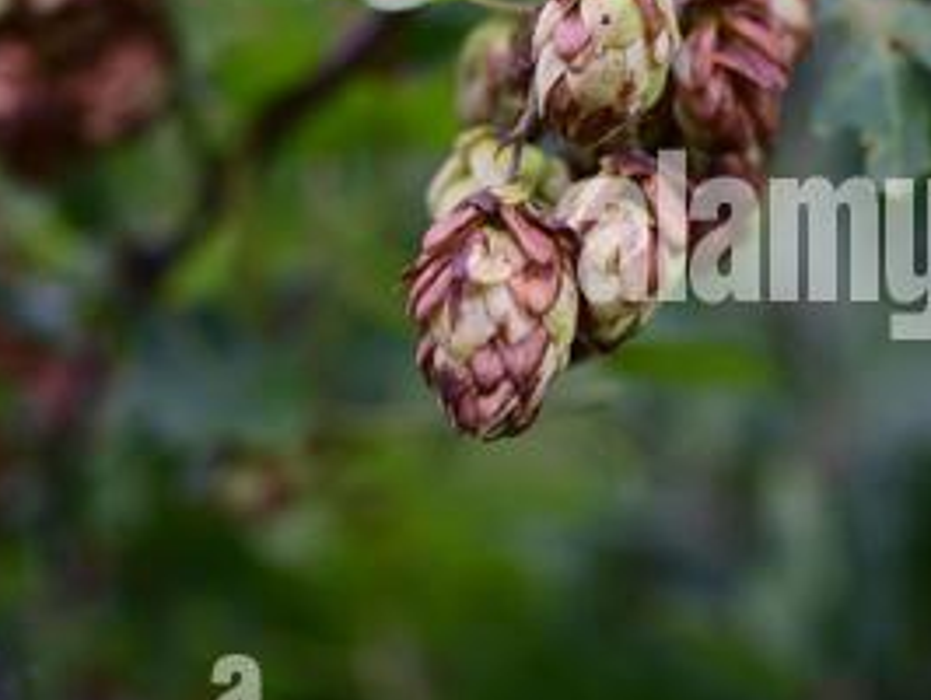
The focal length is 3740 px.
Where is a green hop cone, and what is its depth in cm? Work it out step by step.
Location: (495, 309)
Endpoints: (488, 435), (502, 190)
Size in the image = sqrt((502 - 488)^2 + (435 - 190)^2) = 245 px
Real size: about 3.1 cm
Depth = focal length * real size / size in the image = 3740 * 3.1 / 245 = 47.3 cm
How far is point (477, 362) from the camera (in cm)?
47.1
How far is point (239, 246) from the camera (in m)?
0.70
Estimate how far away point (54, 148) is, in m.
0.67
